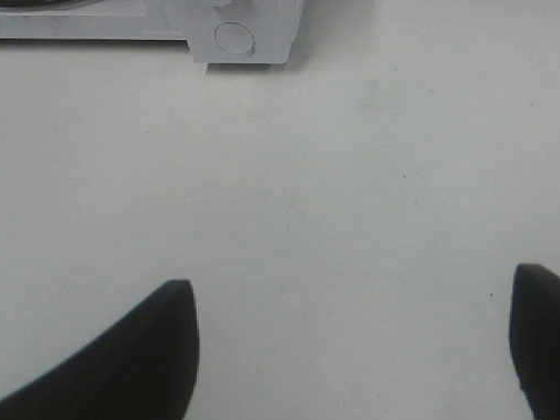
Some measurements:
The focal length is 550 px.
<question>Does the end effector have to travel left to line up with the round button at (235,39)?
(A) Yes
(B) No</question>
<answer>A</answer>
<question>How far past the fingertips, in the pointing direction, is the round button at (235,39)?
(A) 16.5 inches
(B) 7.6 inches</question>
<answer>A</answer>
